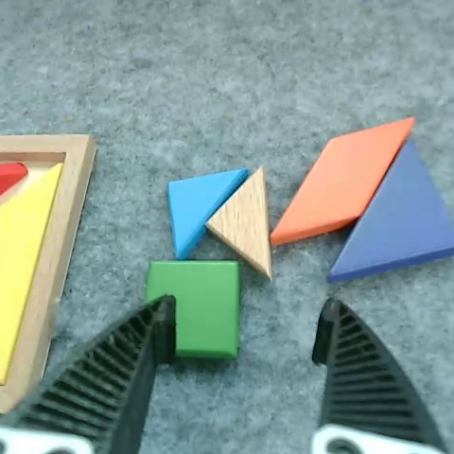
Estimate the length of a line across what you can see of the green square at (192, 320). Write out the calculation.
Real size ≈ 3.4 cm
Endpoints: (192, 261), (192, 356)
Size in pixels = 356 - 261 = 95 px
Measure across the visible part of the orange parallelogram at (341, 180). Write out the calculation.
Real size ≈ 2.5 cm
Endpoints: (314, 163), (370, 198)
Size in pixels = √((370 - 314)² + (198 - 163)²) = 66 px
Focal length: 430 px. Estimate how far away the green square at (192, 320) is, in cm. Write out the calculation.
Distance = focal length · real size / size in pixels = 430 · 3.4 / 95 = 15.4 cm
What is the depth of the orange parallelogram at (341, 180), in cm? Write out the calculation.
Distance = focal length · real size / size in pixels = 430 · 2.5 / 66 = 16.3 cm
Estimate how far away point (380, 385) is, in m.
0.085
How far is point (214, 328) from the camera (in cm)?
15.0
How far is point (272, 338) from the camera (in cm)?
15.3
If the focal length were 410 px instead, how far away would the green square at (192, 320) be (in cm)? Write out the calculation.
Distance = focal length · real size / size in pixels = 410 · 3.4 / 95 = 14.7 cm
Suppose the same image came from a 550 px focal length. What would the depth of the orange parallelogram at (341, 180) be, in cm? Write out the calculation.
Distance = focal length · real size / size in pixels = 550 · 2.5 / 66 = 20.8 cm
